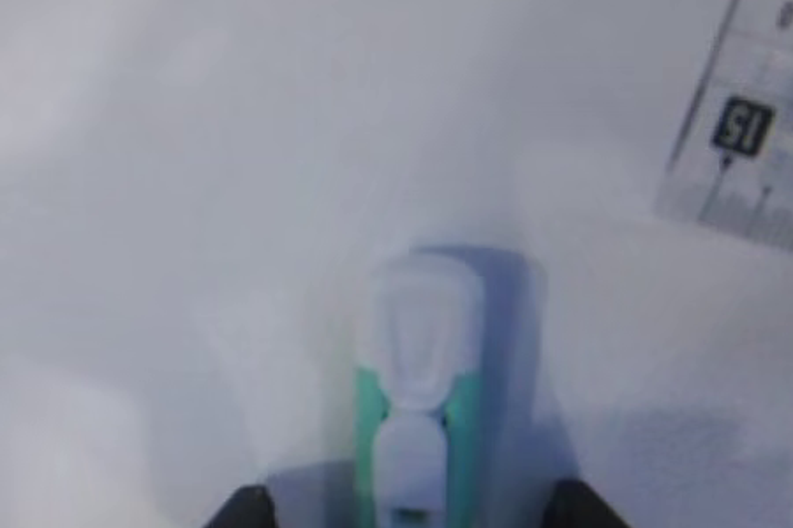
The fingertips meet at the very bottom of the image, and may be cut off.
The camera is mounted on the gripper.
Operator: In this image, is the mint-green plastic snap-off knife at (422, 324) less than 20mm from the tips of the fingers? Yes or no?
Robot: no
